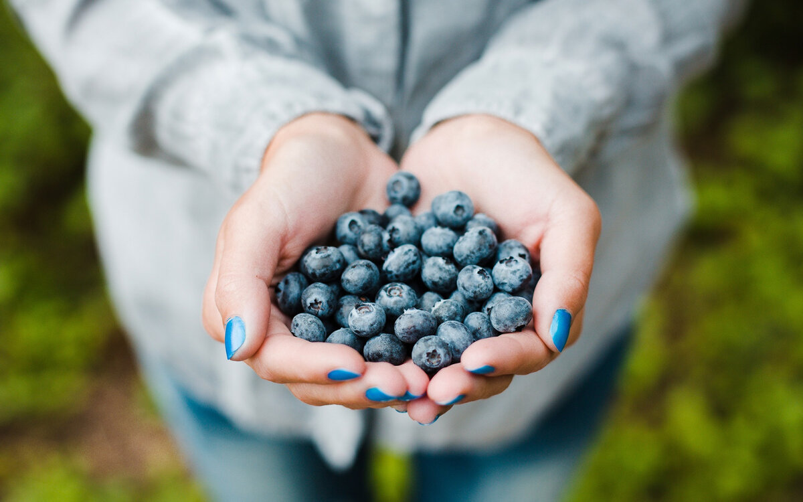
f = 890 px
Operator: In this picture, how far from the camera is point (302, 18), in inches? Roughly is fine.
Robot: 15
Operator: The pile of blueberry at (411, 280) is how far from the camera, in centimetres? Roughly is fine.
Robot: 38
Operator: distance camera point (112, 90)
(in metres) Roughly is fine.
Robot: 0.39
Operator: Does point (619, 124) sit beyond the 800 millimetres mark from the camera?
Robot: no
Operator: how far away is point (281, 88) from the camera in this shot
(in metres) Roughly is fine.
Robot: 0.37
